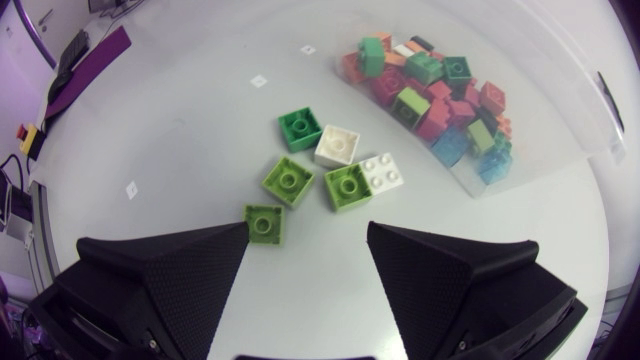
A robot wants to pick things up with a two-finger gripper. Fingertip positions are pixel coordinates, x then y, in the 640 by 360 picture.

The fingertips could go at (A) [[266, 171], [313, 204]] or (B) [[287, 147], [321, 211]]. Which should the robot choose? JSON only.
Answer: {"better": "A", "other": "blocked"}

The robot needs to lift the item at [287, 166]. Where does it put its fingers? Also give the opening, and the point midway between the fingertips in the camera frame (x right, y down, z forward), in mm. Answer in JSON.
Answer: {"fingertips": [[265, 170], [316, 204]], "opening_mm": 55, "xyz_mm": [-18, 16, 197]}

